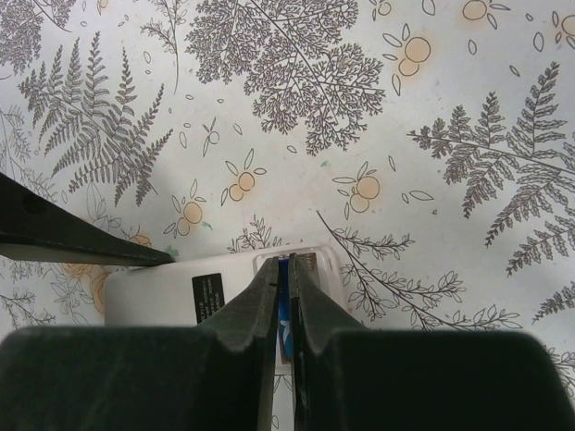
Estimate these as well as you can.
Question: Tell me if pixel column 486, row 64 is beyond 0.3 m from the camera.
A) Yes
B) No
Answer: B

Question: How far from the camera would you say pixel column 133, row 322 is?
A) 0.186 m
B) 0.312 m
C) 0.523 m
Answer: A

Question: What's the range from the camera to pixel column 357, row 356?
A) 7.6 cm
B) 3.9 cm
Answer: B

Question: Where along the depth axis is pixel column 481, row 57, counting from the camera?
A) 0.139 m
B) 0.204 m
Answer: A

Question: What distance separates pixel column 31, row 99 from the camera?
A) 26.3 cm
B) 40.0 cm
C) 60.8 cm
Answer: A

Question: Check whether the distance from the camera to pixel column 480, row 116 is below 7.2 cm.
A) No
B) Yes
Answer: A

